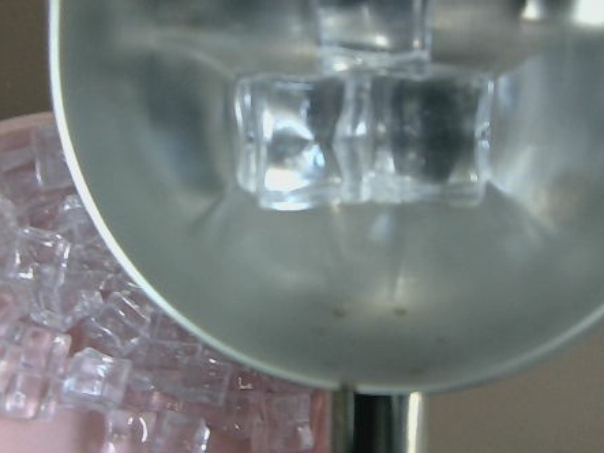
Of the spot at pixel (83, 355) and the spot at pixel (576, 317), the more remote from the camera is the spot at pixel (83, 355).
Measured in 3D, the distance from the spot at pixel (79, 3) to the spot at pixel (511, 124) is 7.1 cm.
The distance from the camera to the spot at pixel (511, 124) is 10.0 cm.
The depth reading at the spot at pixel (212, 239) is 10.1 cm.
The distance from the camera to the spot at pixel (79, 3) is 9.7 cm.
